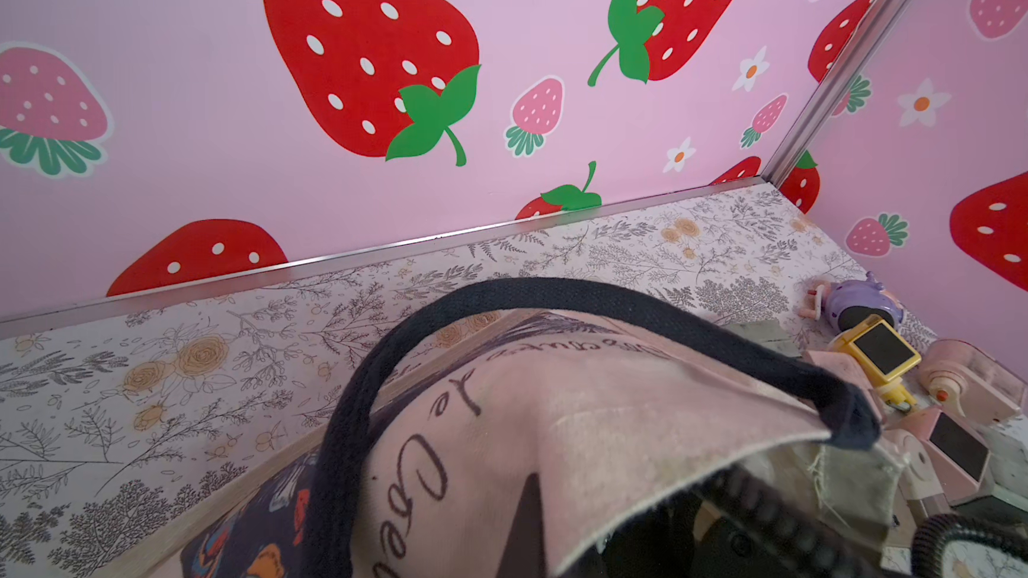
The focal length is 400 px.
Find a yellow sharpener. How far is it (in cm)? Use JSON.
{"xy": [871, 343], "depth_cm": 43.1}
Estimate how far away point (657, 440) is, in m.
0.08
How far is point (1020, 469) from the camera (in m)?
0.38
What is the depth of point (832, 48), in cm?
61.0
